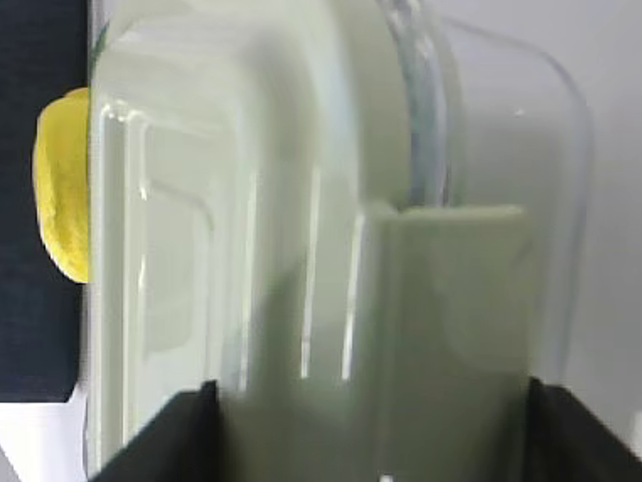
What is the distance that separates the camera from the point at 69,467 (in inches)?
18.11

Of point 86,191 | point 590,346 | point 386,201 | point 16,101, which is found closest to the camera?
point 386,201

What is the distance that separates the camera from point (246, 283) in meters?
0.102

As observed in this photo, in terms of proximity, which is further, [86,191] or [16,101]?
[16,101]

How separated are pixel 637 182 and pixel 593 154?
0.010 meters

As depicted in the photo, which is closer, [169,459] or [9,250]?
[169,459]

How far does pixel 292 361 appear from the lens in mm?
100

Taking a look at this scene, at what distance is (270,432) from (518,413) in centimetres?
3.2

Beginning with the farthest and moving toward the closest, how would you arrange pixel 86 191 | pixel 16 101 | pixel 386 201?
pixel 16 101 > pixel 86 191 > pixel 386 201

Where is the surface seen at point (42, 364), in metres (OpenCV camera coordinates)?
(-0.136, 0.061, 0.415)

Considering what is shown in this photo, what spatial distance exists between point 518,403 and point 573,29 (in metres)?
0.069

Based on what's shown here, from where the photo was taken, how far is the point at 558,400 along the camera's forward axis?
0.106 meters

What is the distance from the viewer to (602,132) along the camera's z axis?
0.135m

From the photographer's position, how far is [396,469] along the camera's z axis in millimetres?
95

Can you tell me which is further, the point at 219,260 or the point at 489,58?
the point at 489,58

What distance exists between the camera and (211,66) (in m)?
0.110

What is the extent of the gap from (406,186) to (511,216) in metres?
0.014

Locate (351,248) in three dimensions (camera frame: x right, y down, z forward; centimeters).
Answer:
(0.3, 0.1, 9.3)

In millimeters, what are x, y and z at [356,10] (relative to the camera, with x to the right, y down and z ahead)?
(4, -28, 100)

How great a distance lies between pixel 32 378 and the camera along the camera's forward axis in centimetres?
41.5

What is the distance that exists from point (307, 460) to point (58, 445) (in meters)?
0.418

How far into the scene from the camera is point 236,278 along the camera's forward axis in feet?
0.343
